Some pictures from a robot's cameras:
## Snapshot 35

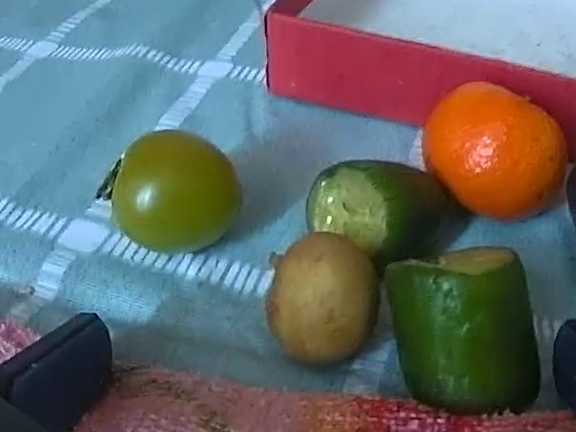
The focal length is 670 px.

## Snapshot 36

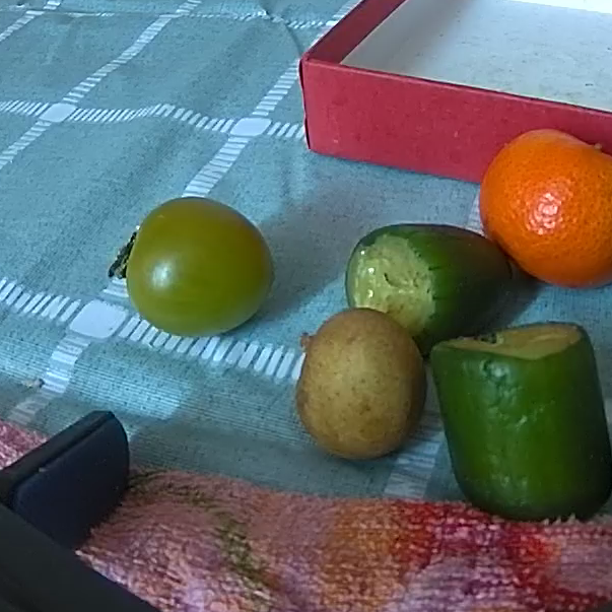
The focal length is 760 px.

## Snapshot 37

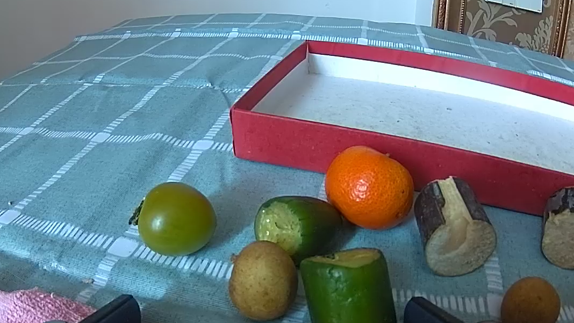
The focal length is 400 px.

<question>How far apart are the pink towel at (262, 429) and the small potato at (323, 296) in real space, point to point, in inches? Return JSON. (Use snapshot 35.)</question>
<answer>{"result_in": 1.3}</answer>
